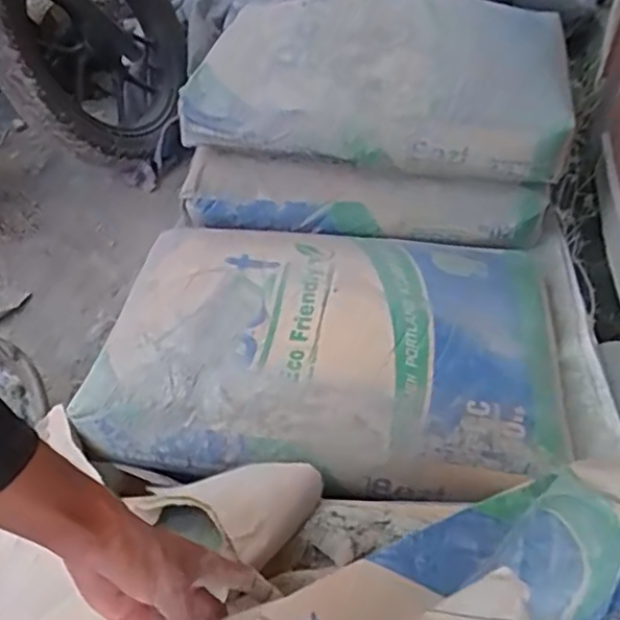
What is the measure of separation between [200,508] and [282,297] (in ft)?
1.07

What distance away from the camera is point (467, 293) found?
35.11 inches

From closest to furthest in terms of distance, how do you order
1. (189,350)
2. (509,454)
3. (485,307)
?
(509,454) < (189,350) < (485,307)

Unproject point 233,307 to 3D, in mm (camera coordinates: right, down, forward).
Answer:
(-101, -4, 834)

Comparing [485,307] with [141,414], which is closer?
[141,414]

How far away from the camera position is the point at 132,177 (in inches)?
51.01

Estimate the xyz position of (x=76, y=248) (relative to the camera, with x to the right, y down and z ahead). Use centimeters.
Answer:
(-45.6, -11.9, 121.7)

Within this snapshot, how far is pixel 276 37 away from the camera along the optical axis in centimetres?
101.8

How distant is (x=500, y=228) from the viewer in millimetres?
1022

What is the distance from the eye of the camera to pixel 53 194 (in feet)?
4.26

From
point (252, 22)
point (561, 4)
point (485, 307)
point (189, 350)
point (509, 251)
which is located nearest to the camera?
point (189, 350)

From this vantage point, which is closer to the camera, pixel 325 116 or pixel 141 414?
pixel 141 414

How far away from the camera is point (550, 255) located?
3.312ft

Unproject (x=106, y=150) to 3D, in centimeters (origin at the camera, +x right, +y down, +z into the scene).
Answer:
(-39.3, -30.8, 119.9)

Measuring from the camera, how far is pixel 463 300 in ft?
2.92

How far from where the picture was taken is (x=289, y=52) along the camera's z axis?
0.96 metres

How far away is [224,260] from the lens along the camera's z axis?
36.32 inches

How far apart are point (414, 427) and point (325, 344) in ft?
0.49

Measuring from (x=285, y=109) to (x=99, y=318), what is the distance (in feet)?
1.61

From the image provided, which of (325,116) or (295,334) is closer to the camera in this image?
(295,334)

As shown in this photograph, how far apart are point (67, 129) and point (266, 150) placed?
395mm

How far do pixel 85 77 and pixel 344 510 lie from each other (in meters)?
1.05

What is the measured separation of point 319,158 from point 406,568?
2.214 ft
